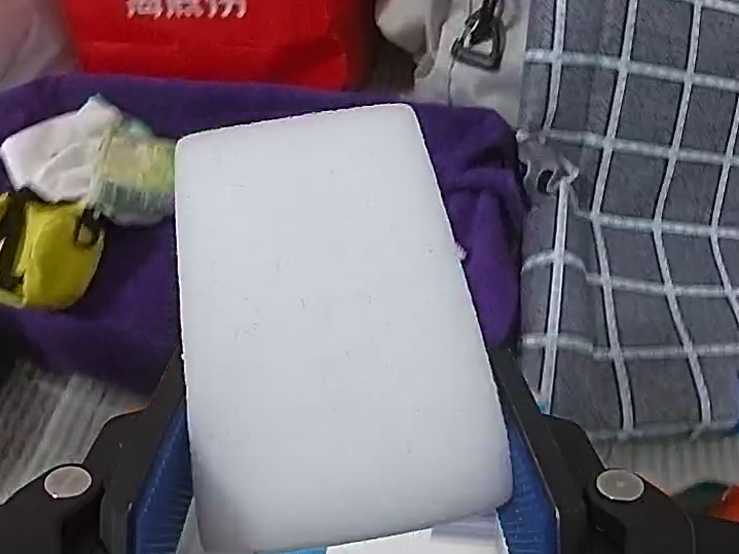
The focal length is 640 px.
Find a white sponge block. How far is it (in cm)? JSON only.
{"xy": [344, 412], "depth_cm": 9.3}
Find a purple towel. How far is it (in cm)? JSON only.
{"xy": [116, 334], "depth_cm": 27.7}
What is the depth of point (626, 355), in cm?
27.0
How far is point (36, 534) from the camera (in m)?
0.061
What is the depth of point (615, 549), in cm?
6.4
